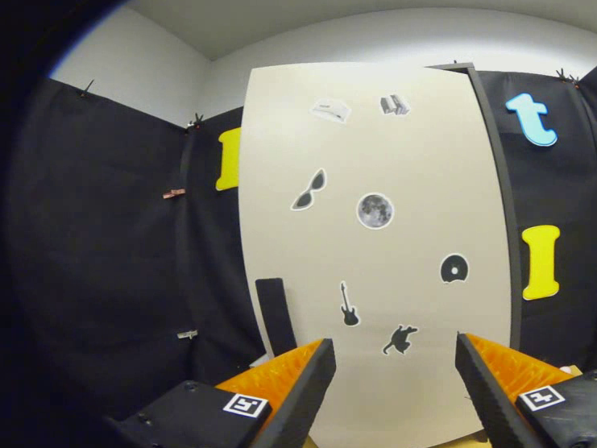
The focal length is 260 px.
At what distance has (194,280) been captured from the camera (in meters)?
1.12

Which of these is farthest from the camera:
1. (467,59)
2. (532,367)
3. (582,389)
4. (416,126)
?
(467,59)

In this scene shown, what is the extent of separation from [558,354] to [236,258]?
1.37 meters

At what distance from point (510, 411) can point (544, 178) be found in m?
0.96

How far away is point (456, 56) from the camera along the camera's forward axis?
81.7 centimetres

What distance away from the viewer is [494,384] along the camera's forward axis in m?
0.06

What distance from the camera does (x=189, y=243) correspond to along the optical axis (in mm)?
1154

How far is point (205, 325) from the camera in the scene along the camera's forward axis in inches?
42.40

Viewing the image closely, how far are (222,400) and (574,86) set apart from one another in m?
1.46

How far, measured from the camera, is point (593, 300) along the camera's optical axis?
0.45m

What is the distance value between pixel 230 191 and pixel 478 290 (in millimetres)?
1064

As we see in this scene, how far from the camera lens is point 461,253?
0.978ft

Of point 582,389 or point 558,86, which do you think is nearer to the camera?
point 582,389

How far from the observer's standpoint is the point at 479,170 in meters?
0.30

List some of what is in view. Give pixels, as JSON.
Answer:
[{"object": "black handle", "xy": [275, 315]}]

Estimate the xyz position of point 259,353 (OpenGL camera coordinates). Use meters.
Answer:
(-0.218, -0.630, -1.034)

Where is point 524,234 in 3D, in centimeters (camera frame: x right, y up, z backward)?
(71.2, -3.9, -61.7)

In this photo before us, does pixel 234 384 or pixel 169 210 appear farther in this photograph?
pixel 169 210
